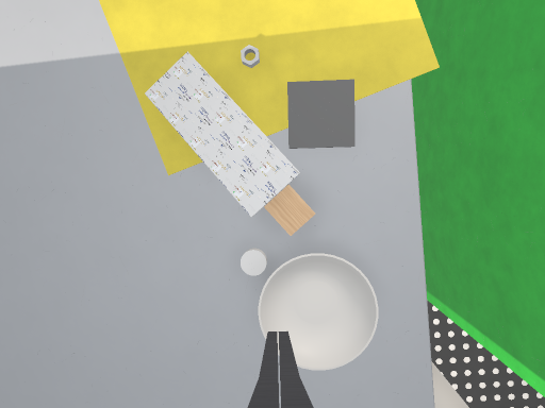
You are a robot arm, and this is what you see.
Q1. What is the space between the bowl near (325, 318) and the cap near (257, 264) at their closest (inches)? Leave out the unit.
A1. 0.8

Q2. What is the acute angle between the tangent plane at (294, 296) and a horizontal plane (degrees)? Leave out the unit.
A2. 2

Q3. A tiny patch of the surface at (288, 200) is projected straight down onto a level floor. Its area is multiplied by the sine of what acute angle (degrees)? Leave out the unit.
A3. 90

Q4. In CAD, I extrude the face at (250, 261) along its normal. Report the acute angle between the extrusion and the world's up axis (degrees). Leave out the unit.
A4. 0

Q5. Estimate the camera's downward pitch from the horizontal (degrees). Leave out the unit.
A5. 86

